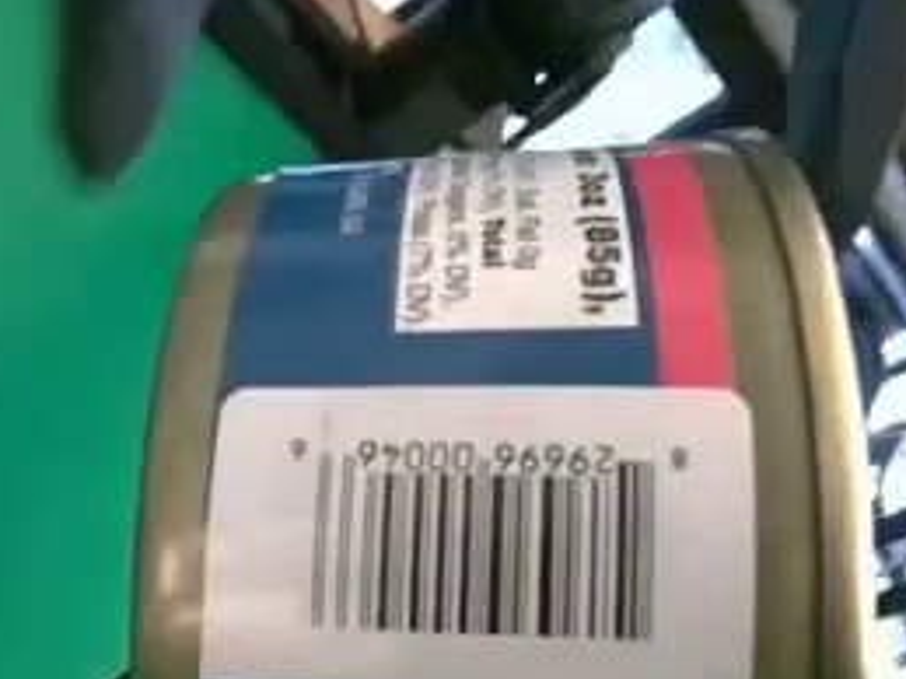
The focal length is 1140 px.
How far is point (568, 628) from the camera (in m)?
0.065
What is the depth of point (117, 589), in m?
0.325
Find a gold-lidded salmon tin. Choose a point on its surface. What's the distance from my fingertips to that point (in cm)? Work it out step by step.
Where the fingertips would meet: pixel (438, 674), depth ~ 10.9 cm
Gold-lidded salmon tin: pixel (501, 614), depth ~ 6.6 cm
Forward = object depth - fingertip depth = 6.6 - 10.9 = -4.3 cm
Right of the fingertips ~ 0.0 cm
Down from the fingertips ~ -1.1 cm
Distance = sqrt(forward**2 + right**2 + down**2) = sqrt((-4.3)**2 + 0.0**2 + (-1.1)**2) = 4.4 cm
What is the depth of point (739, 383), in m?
0.068
